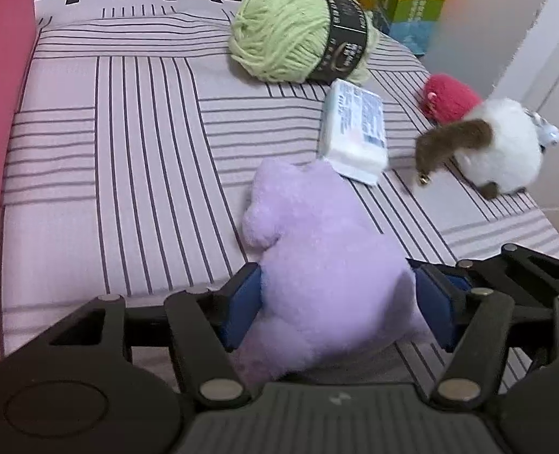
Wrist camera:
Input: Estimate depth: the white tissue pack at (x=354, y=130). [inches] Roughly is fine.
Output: The white tissue pack at (x=354, y=130) sits about 10 inches away.
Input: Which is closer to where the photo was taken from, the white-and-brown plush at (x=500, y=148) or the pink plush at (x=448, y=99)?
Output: Closer: the white-and-brown plush
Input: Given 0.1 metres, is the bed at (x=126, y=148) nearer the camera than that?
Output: no
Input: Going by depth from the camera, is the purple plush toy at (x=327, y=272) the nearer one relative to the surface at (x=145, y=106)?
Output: yes
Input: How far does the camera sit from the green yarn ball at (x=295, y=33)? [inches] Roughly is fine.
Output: Roughly 10 inches from the viewpoint.
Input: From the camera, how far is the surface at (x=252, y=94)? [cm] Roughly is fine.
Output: 28 centimetres from the camera.
